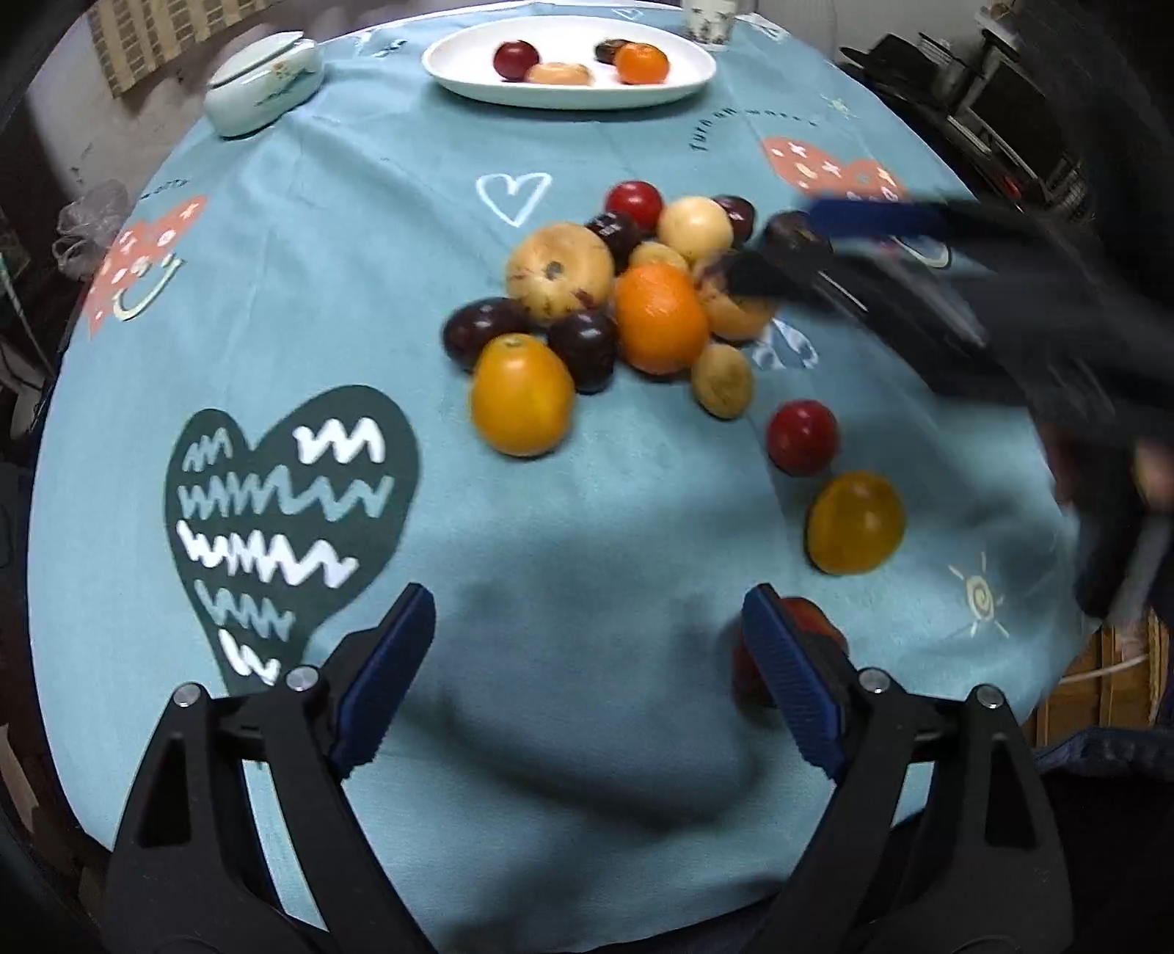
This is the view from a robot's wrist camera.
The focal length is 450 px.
From the lens, the red fruit at (800, 432) is about 0.16 m away.
In reality, the round orange fruit at (523, 392) is 0.04 m wide.
